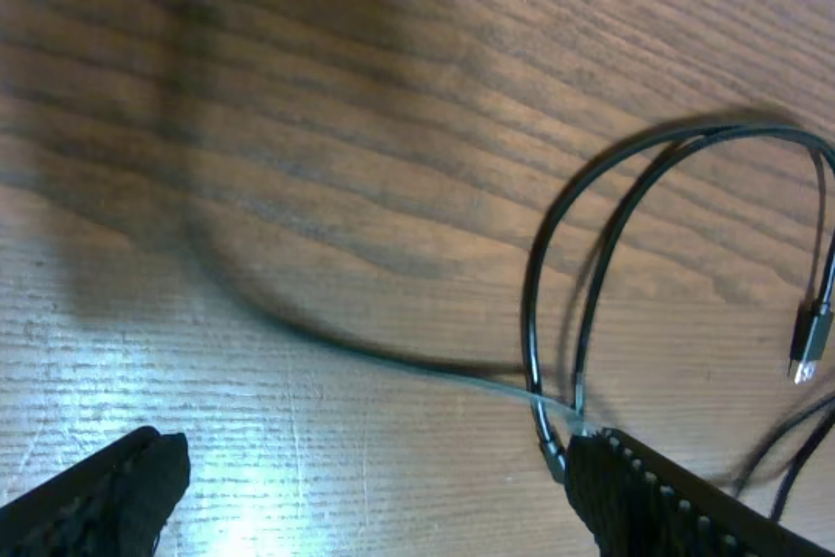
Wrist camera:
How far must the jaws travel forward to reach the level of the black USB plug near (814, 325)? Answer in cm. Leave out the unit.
15.1
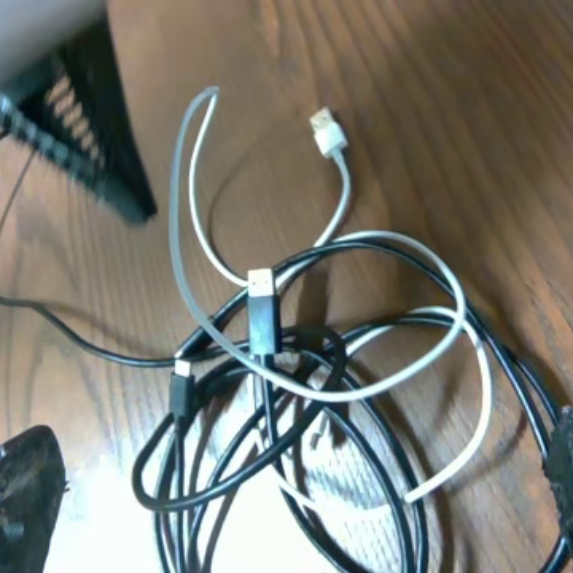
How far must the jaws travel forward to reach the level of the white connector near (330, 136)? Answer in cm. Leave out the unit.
20.3
